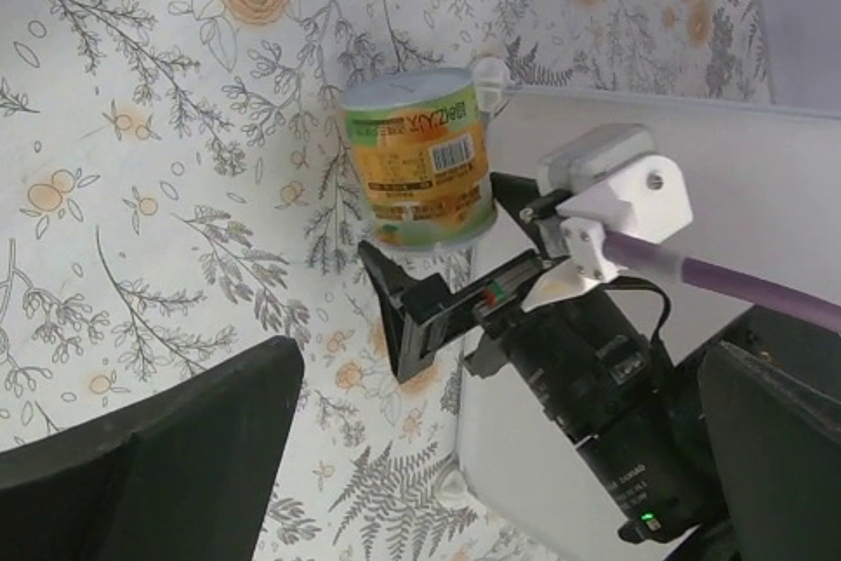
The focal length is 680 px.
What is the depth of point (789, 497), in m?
0.104
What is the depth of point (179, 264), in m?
0.337
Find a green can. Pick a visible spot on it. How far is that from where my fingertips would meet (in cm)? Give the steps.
Where the fingertips would meet: pixel (492, 359), depth ≈ 14.9 cm
Green can: pixel (414, 125), depth ≈ 33.7 cm
Forward = object depth - fingertip depth = 33.7 - 14.9 = 18.8 cm
Right of the fingertips ≈ -4.4 cm
Down from the fingertips ≈ -9.3 cm
Total distance = √(forward² + right² + down²) = √(18.8² + (-4.4)² + (-9.3)²) = 21.4 cm
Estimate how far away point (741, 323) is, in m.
0.240
